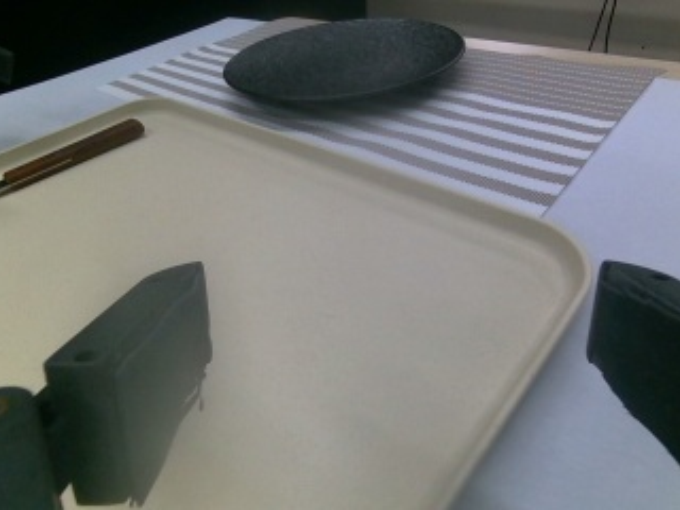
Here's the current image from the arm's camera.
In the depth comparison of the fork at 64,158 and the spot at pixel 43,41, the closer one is the fork at 64,158.
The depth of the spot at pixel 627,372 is 82 millimeters.
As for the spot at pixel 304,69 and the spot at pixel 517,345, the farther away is the spot at pixel 304,69.
